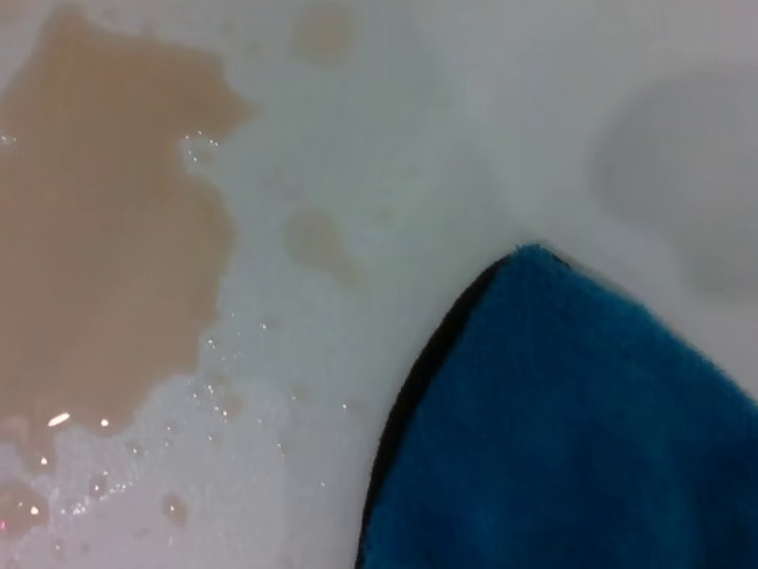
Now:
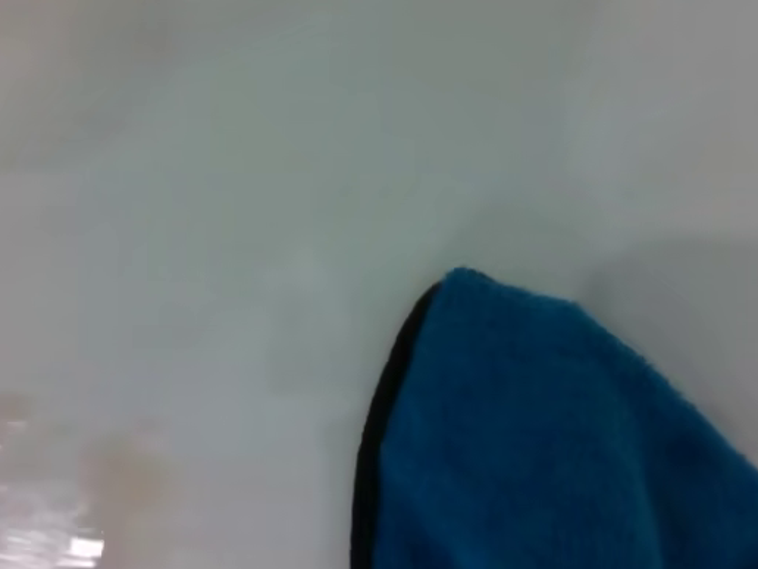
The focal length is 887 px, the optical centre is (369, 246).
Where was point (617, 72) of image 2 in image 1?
out of view
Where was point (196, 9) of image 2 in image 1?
out of view
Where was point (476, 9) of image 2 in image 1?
out of view
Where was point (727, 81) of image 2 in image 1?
out of view
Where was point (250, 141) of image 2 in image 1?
out of view
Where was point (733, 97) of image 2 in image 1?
out of view
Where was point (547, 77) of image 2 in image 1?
out of view
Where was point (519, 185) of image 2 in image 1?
out of view
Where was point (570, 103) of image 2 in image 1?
out of view
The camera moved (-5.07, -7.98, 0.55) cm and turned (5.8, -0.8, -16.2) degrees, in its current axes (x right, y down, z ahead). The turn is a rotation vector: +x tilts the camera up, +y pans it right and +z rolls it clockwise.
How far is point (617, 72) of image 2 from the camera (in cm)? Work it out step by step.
In image 1: out of view, so can't triangulate
Depth ~ 21.3 cm
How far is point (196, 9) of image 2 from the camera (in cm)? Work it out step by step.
In image 1: out of view, so can't triangulate
Depth ~ 20.3 cm
